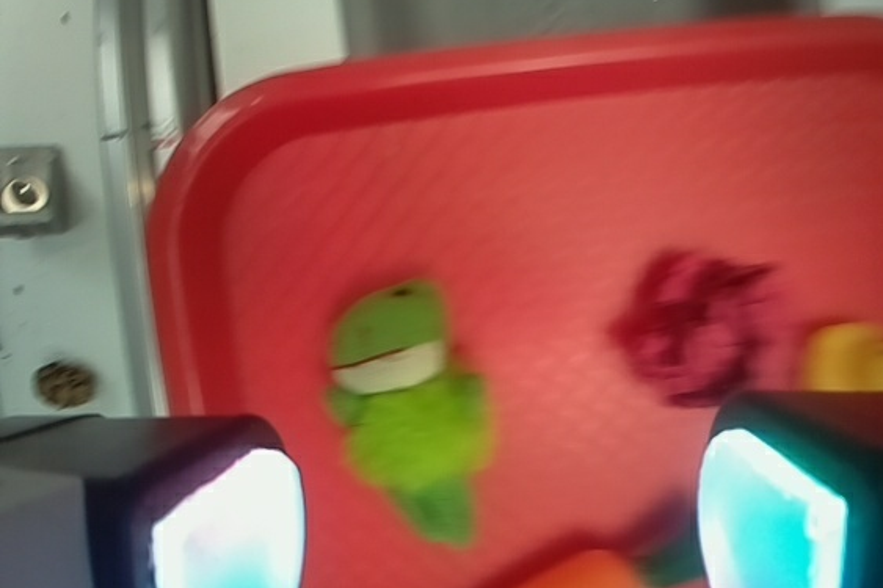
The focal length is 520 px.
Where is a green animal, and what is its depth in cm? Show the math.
Position in the image: (413, 410)
Endpoints: (371, 296), (459, 545)
Size in pixels = √((459 − 371)² + (545 − 296)²) = 264 px
Actual size ≈ 7.8 cm
Distance = focal length × actual size / size in pixels = 520 × 7.8 / 264 = 15.4 cm
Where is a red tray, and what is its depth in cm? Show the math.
Position in the image: (521, 174)
Endpoints: (554, 40), (617, 543)
Size in pixels = √((617 − 554)² + (543 − 40)²) = 507 px
Actual size ≈ 17.5 cm
Distance = focal length × actual size / size in pixels = 520 × 17.5 / 507 = 17.9 cm
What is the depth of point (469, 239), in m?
0.177
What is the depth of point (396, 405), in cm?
14.7
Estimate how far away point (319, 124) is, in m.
0.173
